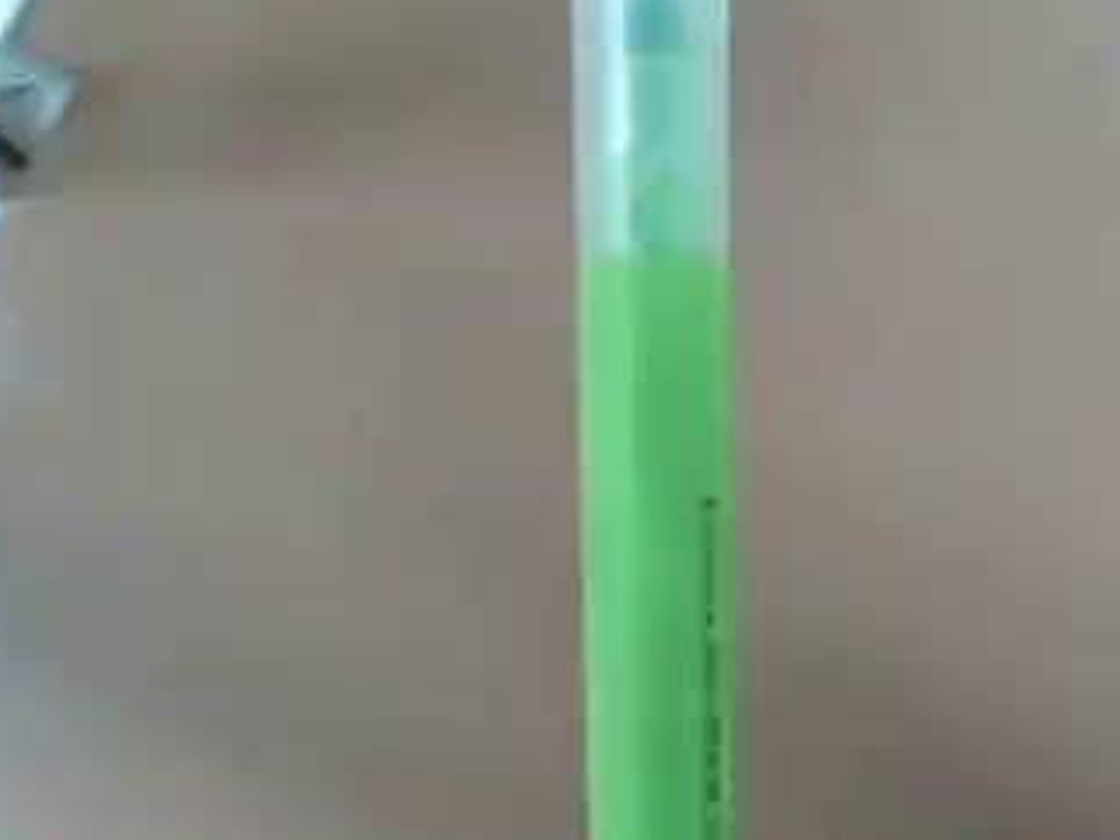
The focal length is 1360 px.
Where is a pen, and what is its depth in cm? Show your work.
Position in the image: (659, 554)
Edge pixels: (577, 509), (724, 508)
Apparent size = √((724 - 577)² + (509 - 508)²) = 147 px
Physical size ≈ 1.5 cm
Depth = focal length · physical size / apparent size = 1360 · 1.5 / 147 = 13.9 cm
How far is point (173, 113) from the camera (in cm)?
56.0
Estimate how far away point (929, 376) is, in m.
0.544
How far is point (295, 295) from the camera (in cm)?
55.1
